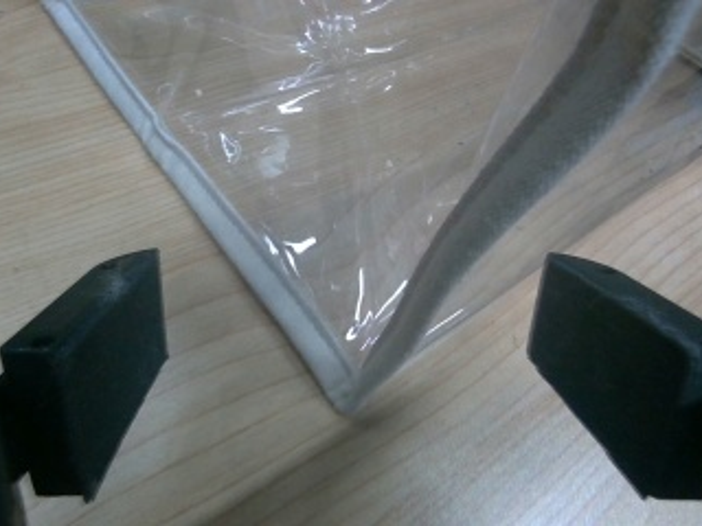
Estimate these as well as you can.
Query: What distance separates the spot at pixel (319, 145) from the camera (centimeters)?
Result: 17.3 cm, roughly.
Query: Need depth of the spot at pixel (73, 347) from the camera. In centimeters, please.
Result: Maybe 6.2 cm.
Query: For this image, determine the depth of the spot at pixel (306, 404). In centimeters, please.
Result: 12.5 cm.
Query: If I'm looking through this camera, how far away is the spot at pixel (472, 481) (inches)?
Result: Somewhere near 4.9 in.
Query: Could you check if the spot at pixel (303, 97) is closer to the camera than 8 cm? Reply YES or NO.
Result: NO
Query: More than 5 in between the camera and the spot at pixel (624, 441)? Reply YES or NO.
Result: NO
